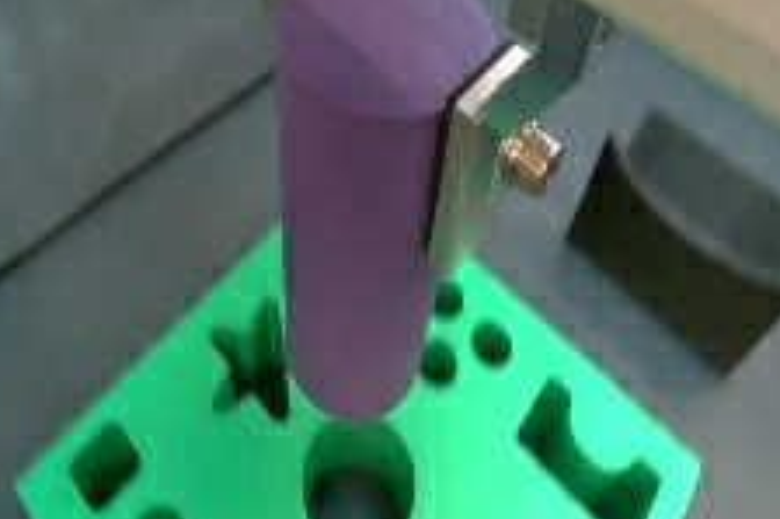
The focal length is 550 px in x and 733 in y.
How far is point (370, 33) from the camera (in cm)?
11.9
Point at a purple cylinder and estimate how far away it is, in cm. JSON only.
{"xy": [370, 47], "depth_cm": 11.7}
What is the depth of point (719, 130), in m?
0.449
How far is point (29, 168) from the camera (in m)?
0.360
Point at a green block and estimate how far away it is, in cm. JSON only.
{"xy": [541, 506], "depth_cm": 24.9}
